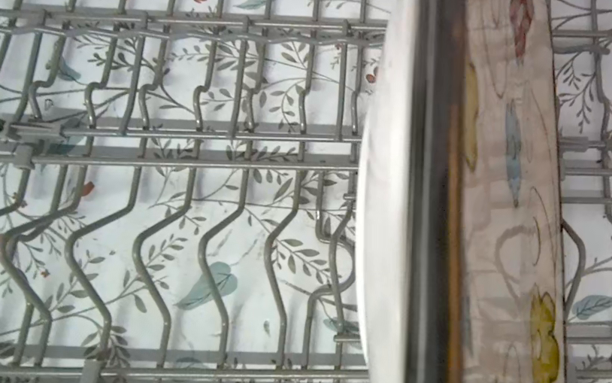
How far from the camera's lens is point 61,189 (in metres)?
0.328

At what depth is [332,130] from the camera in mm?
303

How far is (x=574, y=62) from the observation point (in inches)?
10.88

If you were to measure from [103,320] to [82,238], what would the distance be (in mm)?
44

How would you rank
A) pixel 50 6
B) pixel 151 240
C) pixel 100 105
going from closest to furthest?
pixel 151 240 → pixel 100 105 → pixel 50 6

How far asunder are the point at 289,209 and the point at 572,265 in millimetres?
159

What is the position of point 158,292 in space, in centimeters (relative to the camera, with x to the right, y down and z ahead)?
(-7.2, 4.9, 30.0)

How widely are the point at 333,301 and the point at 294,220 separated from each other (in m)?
0.047

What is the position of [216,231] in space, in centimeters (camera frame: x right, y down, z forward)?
(-4.4, 2.0, 30.2)

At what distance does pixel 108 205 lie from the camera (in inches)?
12.64

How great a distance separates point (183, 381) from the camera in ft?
0.932

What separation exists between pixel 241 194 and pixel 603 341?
0.689 ft

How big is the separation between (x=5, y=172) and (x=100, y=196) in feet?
0.182

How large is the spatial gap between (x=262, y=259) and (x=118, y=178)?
3.67 inches

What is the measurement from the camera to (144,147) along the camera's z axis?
12.79 inches

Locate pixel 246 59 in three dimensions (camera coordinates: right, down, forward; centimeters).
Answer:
(-3.2, -7.5, 32.8)

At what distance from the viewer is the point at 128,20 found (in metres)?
0.350

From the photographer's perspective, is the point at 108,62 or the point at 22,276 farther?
the point at 108,62

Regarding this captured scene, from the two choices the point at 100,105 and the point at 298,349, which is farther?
the point at 100,105

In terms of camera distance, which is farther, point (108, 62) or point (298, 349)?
point (108, 62)

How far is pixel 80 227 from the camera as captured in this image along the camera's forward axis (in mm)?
321

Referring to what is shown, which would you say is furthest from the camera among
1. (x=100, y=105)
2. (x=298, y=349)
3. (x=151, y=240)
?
(x=100, y=105)

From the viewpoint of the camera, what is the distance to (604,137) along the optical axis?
25.9 centimetres
